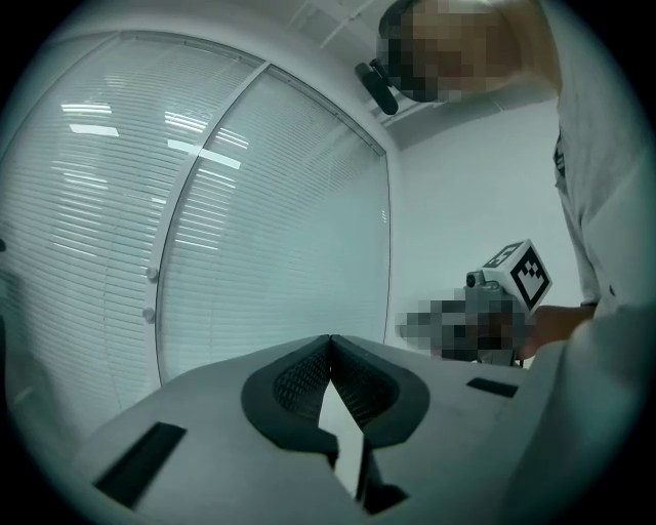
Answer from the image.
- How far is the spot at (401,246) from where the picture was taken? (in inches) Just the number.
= 41.8
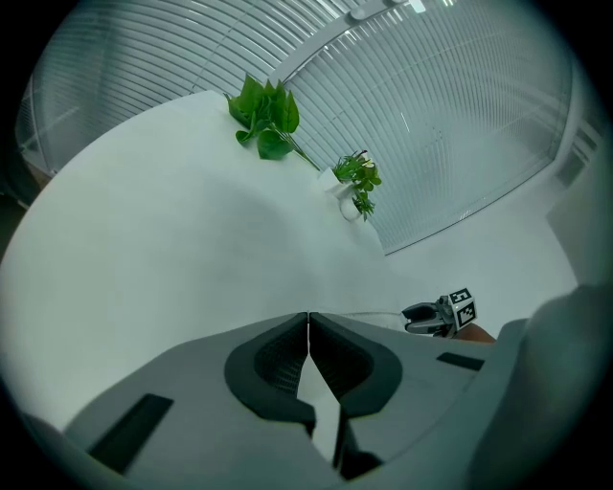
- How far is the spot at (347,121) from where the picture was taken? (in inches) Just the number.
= 12.6
